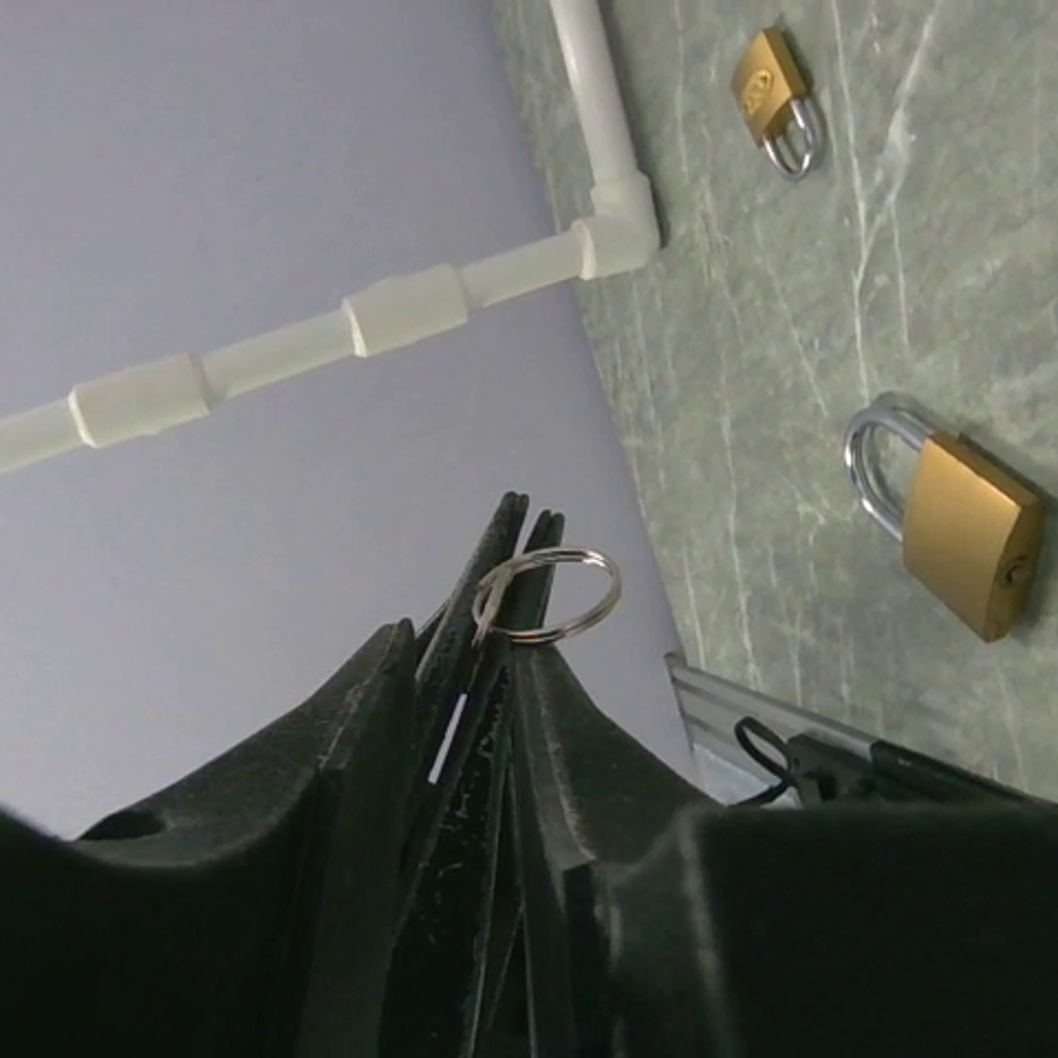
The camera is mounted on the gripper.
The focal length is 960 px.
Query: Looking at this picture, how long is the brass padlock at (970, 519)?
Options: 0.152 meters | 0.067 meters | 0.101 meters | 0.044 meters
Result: 0.101 meters
